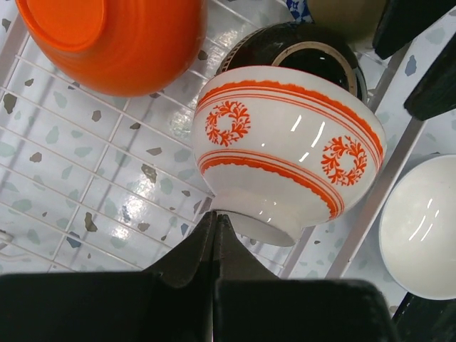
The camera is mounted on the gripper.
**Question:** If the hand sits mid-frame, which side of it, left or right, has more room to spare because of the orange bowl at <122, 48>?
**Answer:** right

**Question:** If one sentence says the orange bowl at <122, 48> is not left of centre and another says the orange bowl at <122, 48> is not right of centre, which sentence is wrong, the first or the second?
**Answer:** the first

